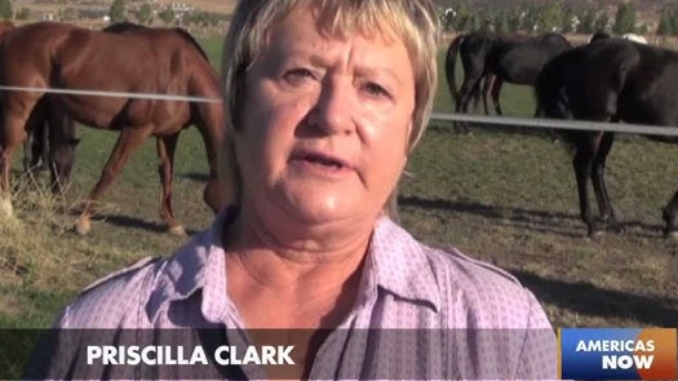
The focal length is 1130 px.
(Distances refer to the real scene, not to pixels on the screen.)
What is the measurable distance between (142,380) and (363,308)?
0.31 meters

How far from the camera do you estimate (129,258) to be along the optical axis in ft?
22.6

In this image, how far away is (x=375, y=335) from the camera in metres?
1.54

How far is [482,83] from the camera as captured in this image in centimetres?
1851

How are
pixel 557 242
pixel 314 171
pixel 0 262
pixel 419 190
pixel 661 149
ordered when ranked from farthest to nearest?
pixel 661 149
pixel 419 190
pixel 557 242
pixel 0 262
pixel 314 171

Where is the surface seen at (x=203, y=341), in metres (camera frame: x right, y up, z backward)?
(-0.18, -0.20, -1.53)

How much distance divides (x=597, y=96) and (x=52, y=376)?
7.95m

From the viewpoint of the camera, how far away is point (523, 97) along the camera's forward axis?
73.6 ft

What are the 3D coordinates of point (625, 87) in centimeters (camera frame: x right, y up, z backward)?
(229, 83, -900)

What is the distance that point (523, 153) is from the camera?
13.5 meters

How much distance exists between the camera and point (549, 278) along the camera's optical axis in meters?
7.14

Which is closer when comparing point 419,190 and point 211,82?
point 211,82

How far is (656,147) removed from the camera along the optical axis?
13.9 m

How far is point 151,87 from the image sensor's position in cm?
871

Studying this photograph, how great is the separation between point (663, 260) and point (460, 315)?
667cm

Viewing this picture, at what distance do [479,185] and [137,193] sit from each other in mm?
3386

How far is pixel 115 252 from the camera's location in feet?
22.8

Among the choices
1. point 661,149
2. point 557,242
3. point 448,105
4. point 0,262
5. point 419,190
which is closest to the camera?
point 0,262

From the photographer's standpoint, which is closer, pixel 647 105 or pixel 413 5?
pixel 413 5

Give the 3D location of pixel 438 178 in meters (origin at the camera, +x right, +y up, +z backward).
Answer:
(1.03, 0.12, -11.73)

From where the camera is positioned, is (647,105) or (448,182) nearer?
(647,105)

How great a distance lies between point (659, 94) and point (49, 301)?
523 centimetres

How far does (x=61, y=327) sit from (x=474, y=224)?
7870 mm
